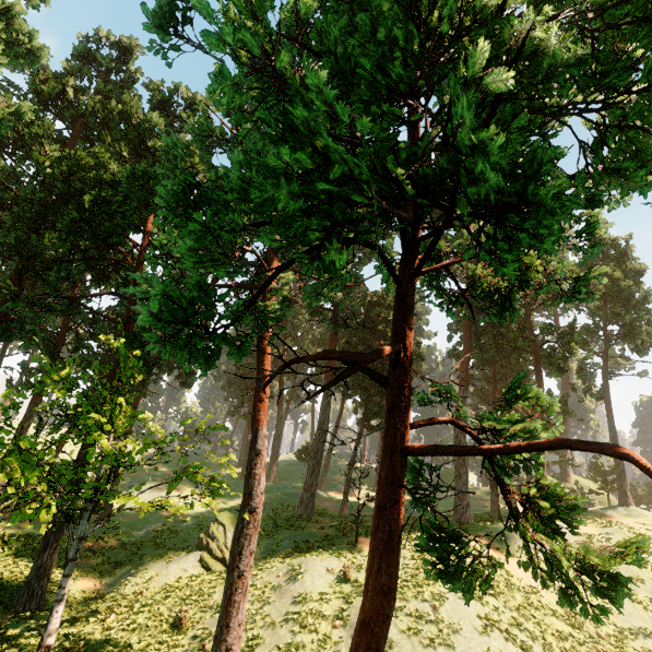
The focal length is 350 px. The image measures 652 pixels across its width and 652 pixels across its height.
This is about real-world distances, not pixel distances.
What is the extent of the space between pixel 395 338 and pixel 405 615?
1513 centimetres

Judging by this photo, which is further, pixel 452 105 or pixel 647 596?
pixel 647 596

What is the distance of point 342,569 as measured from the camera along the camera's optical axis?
61.2 feet

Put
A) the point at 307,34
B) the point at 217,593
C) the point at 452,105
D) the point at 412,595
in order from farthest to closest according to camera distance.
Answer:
the point at 217,593 > the point at 412,595 > the point at 307,34 > the point at 452,105

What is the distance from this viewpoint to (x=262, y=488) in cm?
1432

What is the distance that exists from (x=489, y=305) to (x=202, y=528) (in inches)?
1186

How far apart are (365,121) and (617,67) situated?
2522 millimetres

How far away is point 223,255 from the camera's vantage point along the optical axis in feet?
14.6

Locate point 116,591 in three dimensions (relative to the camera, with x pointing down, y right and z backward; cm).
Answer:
(1368, -1082, -1839)

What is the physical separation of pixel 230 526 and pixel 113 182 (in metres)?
21.8

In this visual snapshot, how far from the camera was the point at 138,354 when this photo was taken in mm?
15915

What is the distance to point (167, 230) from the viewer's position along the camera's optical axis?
5.68 m

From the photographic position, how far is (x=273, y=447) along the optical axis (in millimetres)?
51493

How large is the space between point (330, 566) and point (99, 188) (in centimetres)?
2410

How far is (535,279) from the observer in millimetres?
7493

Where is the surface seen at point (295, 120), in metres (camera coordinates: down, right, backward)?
(-1.40, -0.21, -2.35)

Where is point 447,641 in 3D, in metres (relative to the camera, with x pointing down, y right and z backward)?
(12.25, 4.72, -13.78)

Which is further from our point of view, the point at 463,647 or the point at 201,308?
the point at 201,308

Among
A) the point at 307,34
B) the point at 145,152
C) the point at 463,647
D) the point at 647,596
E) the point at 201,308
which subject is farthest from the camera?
the point at 201,308

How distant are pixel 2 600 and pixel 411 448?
25.9 m

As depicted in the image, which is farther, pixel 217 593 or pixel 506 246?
pixel 217 593

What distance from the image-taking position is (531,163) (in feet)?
11.8

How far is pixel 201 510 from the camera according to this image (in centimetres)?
3928
